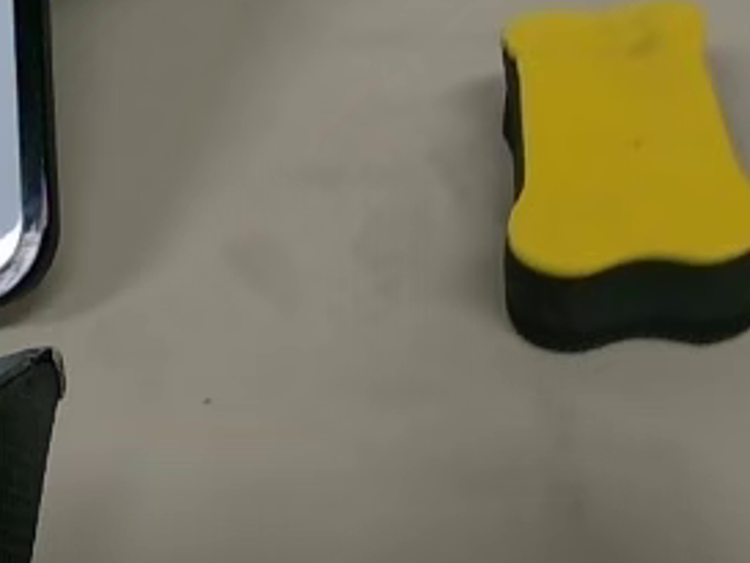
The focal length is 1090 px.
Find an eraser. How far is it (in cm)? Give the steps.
Location: (633, 174)
Opposite edges: (514, 183), (745, 168)
Size in pixels = √((745 − 514)² + (183 − 168)²) = 231 px
Actual size ≈ 3.3 cm
Depth = focal length × actual size / size in pixels = 1090 × 3.3 / 231 = 15.6 cm
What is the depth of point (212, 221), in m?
0.194
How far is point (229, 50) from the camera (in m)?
0.220
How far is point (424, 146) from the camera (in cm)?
19.7
